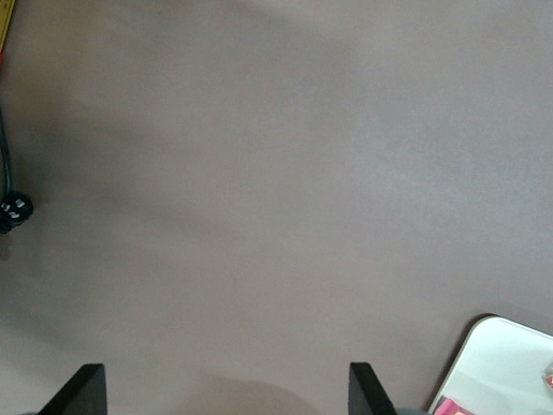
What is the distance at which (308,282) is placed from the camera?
1.756ft

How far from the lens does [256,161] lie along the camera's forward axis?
0.52 m

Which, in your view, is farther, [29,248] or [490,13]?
[29,248]

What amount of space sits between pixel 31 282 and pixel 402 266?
48.9 cm

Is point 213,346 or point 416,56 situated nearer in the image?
point 416,56

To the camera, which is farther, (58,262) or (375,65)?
(58,262)

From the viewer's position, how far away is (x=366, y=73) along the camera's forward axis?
1.634 feet

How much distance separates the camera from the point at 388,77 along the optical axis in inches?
19.60

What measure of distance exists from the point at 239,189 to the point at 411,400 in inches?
14.48

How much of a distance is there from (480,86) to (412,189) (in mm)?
143

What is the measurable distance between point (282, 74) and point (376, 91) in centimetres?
11.3

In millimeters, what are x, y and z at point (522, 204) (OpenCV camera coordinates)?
(305, -4, 513)

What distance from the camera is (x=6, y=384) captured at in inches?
22.84

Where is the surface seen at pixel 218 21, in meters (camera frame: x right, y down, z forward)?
(-0.068, -0.218, 0.496)

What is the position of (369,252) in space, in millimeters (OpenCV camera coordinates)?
(119, 58, 527)

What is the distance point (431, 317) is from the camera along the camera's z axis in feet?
1.76

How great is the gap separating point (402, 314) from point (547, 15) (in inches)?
15.51

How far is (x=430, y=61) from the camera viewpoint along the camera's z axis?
0.49 m

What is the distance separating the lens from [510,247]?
1.703 ft

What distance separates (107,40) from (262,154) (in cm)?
22.9

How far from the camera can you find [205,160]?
51.7 cm
